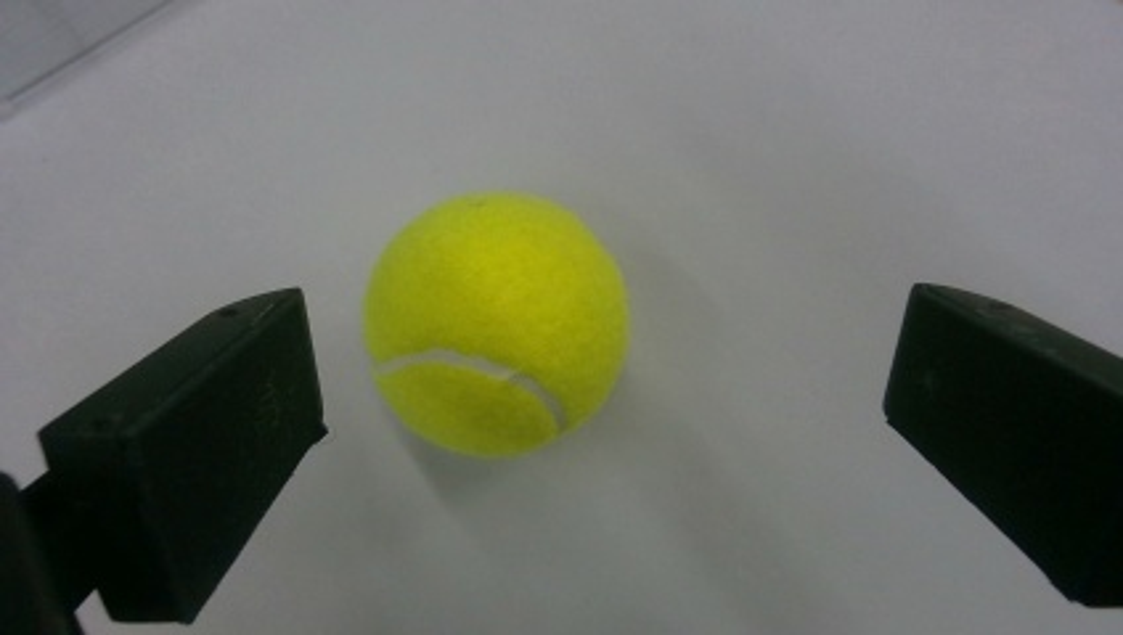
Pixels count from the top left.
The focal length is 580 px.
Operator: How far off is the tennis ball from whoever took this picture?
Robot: 4.7 inches
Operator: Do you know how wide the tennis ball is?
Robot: 2.4 inches
